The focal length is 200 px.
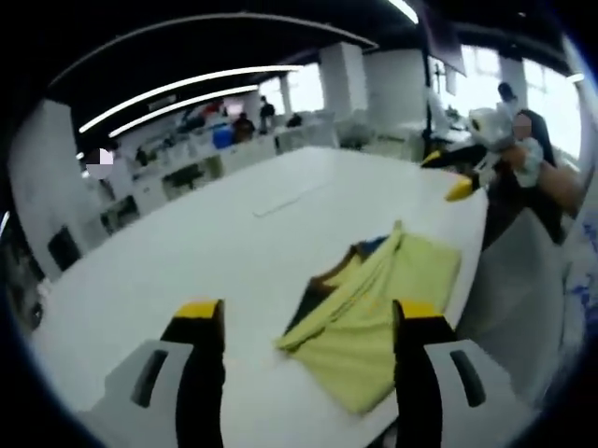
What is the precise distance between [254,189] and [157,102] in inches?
236.60

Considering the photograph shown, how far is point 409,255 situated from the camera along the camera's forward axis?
14.56 inches

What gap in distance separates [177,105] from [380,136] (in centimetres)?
584.0

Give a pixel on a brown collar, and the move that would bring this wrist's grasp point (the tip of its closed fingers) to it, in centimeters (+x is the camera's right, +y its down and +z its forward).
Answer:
[321, 281], offset (3.0, 6.5, 22.6)

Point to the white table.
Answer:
[187,243]

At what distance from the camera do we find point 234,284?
377mm

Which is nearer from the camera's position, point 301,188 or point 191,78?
point 301,188

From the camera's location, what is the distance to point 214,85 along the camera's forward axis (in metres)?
4.50

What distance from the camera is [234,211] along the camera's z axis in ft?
2.17

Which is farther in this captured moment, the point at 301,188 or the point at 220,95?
the point at 220,95

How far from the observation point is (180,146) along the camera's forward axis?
1851 millimetres

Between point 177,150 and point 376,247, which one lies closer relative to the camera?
point 376,247

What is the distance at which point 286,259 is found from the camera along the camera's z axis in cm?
42.3

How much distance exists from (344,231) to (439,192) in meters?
0.40

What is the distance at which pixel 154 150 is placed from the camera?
4240mm

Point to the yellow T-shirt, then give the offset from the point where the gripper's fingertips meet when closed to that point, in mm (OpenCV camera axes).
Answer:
(388, 322), offset (128, 110, 133)

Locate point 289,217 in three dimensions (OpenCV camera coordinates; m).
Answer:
(-0.050, -0.001, 0.572)

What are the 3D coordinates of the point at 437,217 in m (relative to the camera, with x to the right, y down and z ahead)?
(0.361, -0.004, 0.462)

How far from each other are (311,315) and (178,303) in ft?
0.95

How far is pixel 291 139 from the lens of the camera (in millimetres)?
2607
